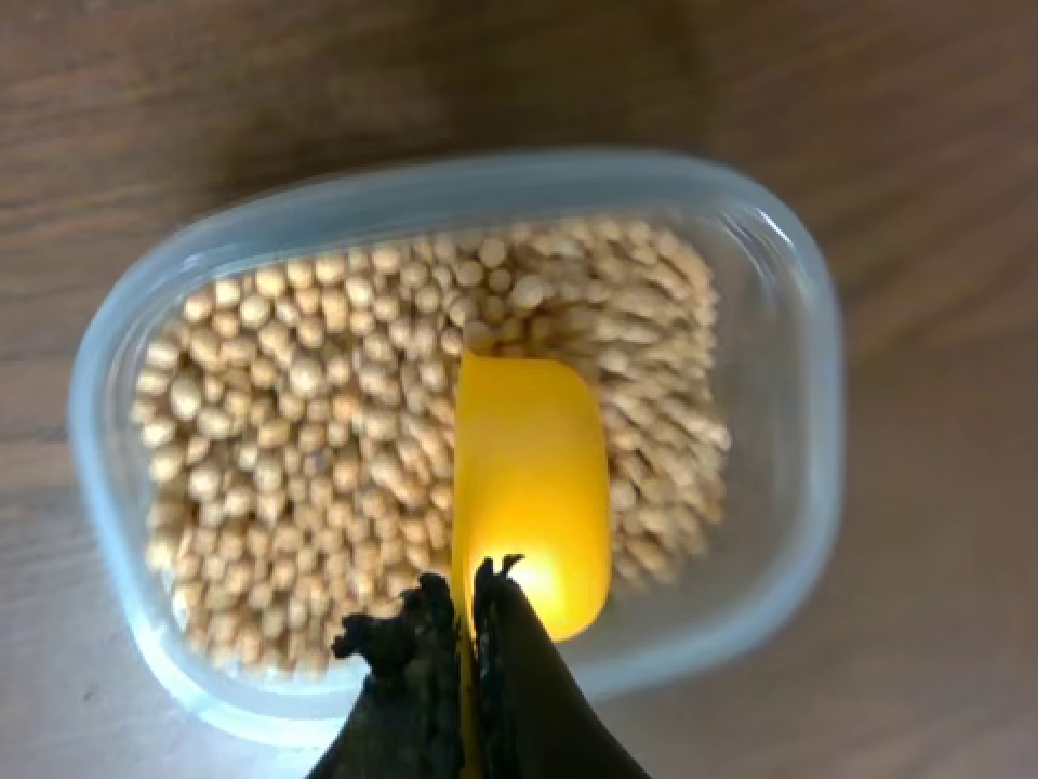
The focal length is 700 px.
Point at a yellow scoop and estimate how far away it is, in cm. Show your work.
Location: (528, 429)
Edge pixels: (454, 494), (605, 499)
Size in pixels = sqrt((605 - 454)**2 + (499 - 494)**2) = 151 px
True size ~ 3.3 cm
Distance from the camera = focal length * true size / size in pixels = 700 * 3.3 / 151 = 15.3 cm
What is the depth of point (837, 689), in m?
0.266
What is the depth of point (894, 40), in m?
0.210
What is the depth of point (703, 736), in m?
0.264
